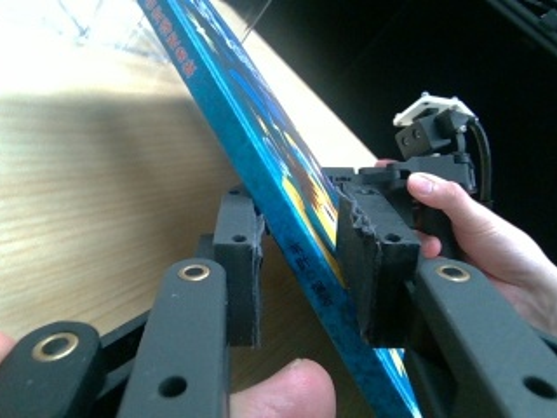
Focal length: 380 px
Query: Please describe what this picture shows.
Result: A black gripper holds a blue book-like object with colorful artwork above a wooden surface, while a person's hand grasps a black device at the right.
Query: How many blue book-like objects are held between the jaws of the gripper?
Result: One.
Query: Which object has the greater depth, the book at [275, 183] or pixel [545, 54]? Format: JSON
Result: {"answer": "pixel [545, 54]"}
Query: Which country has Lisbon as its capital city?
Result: Lisbon is the capital city of Portugal.
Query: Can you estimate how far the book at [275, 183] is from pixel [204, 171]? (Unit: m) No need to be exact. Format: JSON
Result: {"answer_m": 0.15}
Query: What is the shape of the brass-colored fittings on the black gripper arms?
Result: Round, ring-shaped.
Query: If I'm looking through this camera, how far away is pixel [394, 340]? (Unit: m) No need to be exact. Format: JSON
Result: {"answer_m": 0.08}
